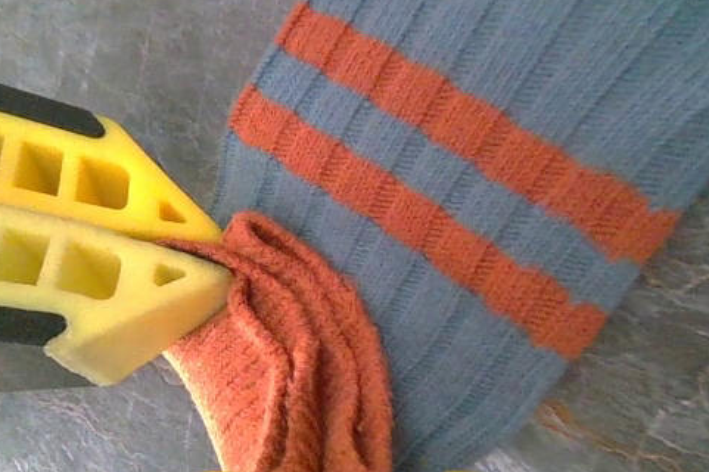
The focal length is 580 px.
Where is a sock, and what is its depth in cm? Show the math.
Location: (485, 118)
Edge pixels: (282, 30), (618, 301)
Size in the image = sqrt((618 - 282)^2 + (301 - 30)^2) = 432 px
Actual size ≈ 8.6 cm
Distance from the camera = focal length * actual size / size in the image = 580 * 8.6 / 432 = 11.5 cm
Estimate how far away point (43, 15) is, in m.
0.172
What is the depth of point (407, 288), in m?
0.113
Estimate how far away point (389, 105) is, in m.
0.113
